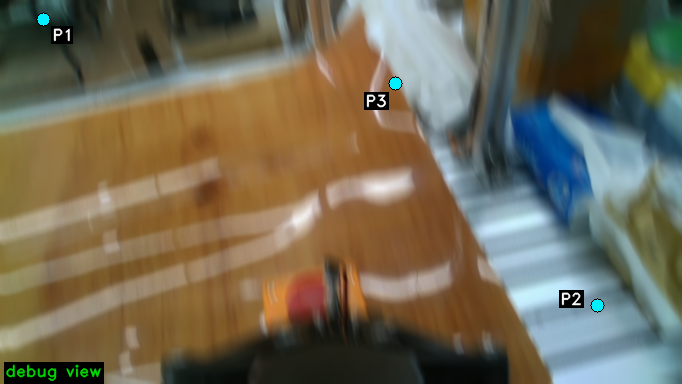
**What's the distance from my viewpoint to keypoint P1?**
~222.8 cm

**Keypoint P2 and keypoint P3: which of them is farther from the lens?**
Keypoint P3

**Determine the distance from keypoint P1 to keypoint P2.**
~257.4 cm

